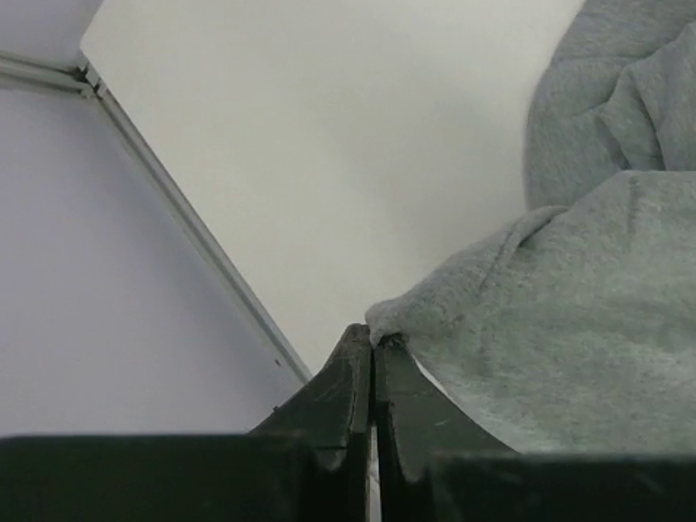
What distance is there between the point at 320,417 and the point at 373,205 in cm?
44.5

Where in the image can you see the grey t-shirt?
(657, 309)

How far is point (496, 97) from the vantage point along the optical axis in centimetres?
46.0

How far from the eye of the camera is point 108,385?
1.610 feet

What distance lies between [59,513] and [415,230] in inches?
18.91

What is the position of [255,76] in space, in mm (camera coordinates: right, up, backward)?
(-93, 185, -578)

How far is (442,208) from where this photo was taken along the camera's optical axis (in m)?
0.49

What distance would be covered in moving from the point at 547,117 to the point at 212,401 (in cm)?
39.6

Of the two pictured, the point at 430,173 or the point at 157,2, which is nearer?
the point at 430,173

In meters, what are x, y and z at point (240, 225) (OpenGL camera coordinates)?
(-0.112, 0.037, -0.602)

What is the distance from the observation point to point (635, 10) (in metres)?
0.41

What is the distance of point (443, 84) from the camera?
481 millimetres

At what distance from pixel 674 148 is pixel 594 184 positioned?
0.202 ft

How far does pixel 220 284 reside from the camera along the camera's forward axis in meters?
0.66

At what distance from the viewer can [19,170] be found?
595mm

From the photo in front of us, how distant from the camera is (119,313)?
553 mm

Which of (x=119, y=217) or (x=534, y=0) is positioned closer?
(x=534, y=0)

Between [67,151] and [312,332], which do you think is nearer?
[312,332]
